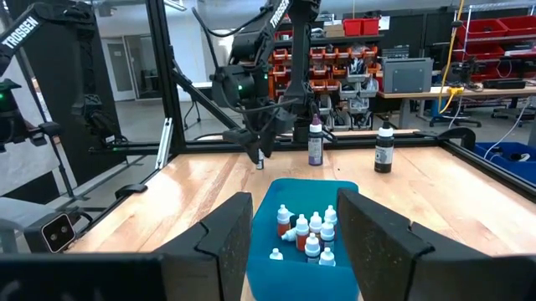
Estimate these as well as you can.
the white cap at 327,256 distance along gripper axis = 166 mm.
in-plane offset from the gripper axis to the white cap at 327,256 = Right: 56 mm / down: 177 mm.
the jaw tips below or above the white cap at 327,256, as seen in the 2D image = Above.
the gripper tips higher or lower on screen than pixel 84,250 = Higher.
